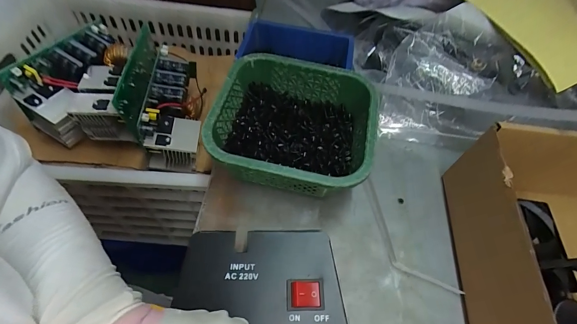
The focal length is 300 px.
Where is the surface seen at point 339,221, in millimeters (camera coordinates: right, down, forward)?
(56, 65, 326)

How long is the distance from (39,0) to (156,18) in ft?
0.866

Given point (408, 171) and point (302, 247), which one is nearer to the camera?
point (302, 247)

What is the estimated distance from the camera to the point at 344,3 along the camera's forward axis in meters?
0.528

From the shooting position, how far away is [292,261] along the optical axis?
0.938 ft

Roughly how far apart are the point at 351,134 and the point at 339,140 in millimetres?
16

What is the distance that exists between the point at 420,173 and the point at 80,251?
366 millimetres

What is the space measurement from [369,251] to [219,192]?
0.172 metres

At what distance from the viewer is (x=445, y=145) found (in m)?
0.383

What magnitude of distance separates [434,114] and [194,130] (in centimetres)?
32.7

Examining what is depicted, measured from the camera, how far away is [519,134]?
28.1 centimetres

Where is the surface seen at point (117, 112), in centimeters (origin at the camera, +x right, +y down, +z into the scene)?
(-22.7, -6.6, 39.5)

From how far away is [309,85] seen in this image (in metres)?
0.364

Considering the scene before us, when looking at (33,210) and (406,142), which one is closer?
(33,210)

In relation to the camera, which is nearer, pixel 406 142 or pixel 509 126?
pixel 509 126

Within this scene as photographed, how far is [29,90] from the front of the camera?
1.366 feet

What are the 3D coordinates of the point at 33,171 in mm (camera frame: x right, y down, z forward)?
(-245, 9, 285)

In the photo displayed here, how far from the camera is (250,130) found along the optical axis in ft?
1.109

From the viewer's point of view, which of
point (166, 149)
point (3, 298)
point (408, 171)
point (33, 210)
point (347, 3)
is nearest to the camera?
point (3, 298)

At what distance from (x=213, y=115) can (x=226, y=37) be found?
519 mm

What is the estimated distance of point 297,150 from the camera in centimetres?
33.5

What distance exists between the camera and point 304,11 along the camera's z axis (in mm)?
573

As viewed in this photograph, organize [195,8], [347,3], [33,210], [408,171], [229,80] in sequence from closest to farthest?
1. [33,210]
2. [229,80]
3. [408,171]
4. [347,3]
5. [195,8]
